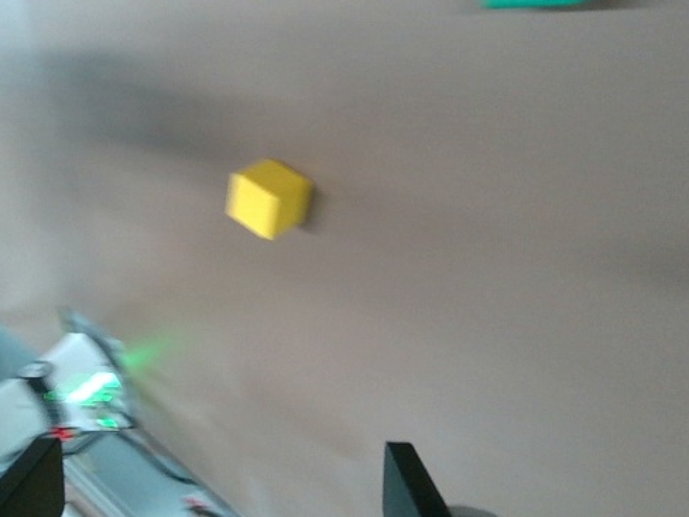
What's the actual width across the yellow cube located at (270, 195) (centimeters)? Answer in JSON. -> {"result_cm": 8.1}
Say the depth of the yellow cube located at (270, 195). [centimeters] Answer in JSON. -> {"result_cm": 47.2}
